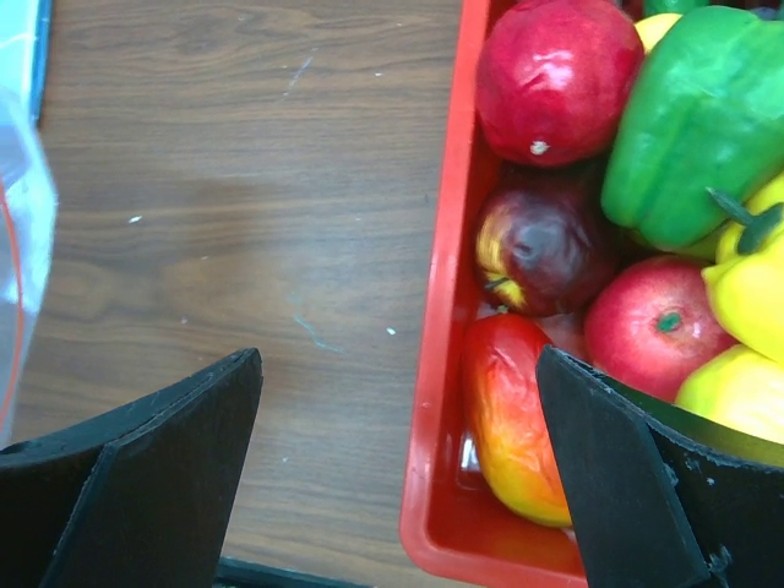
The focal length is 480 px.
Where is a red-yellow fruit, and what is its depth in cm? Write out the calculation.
Position in the image: (515, 417)
Edge pixels: (500, 312), (523, 516)
Span in the image = √((523 - 500)² + (516 - 312)²) = 205 px
Actual span ≈ 10.5 cm
Distance = focal length · actual span / span in the image = 480 · 10.5 / 205 = 24.6 cm
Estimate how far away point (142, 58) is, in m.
0.367
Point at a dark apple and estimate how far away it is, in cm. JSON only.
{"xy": [545, 245], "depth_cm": 22.2}
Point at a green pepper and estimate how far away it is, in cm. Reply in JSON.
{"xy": [697, 123], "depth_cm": 17.0}
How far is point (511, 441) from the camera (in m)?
0.238
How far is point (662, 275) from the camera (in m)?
0.217
